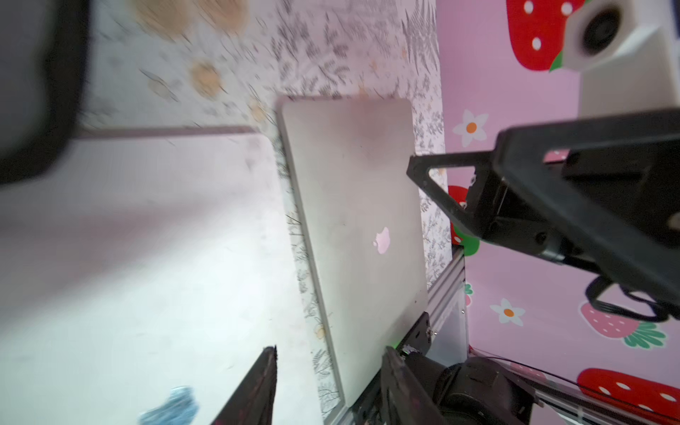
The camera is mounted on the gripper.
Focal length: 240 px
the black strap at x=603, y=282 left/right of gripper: right
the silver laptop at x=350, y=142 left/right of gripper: right
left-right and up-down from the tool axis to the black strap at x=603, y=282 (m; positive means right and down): [0.116, -0.020]
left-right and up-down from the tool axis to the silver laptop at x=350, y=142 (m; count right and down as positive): [0.020, -0.042]
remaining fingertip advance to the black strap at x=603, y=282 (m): 0.016
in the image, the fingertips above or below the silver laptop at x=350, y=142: below
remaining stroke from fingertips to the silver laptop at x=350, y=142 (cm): 19.8
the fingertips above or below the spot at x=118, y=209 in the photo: below
